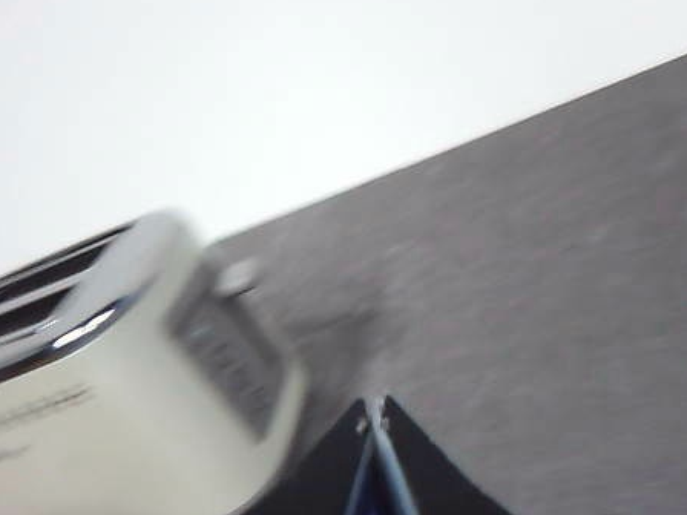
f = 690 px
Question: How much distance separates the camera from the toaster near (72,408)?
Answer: 0.392 meters

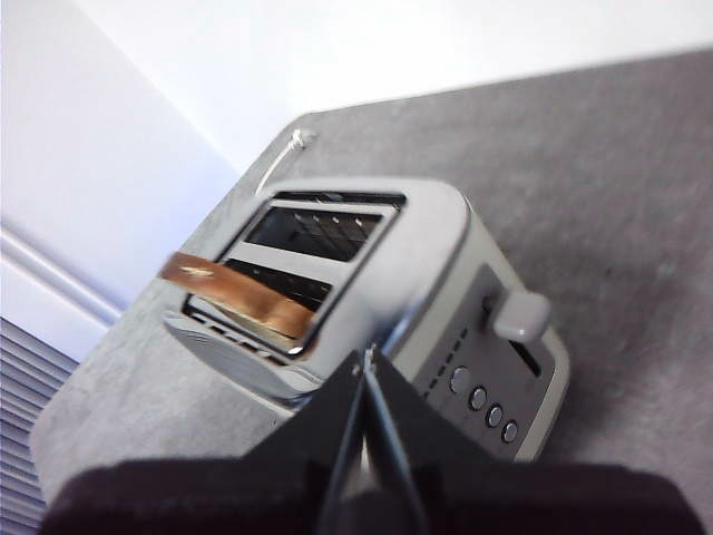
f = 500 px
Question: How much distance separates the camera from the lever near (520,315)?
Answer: 0.248 meters

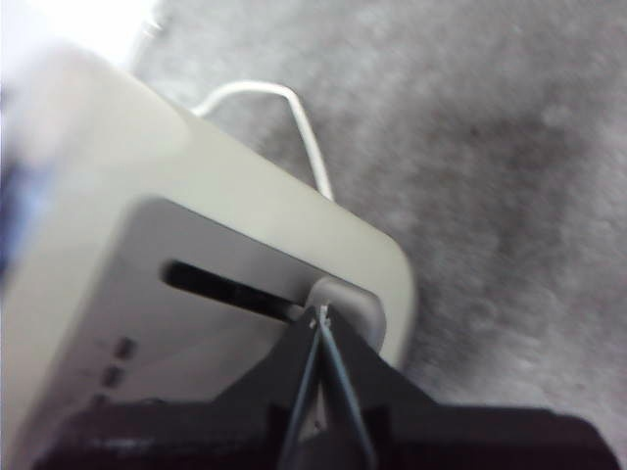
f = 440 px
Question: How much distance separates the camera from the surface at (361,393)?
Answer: 0.083 meters

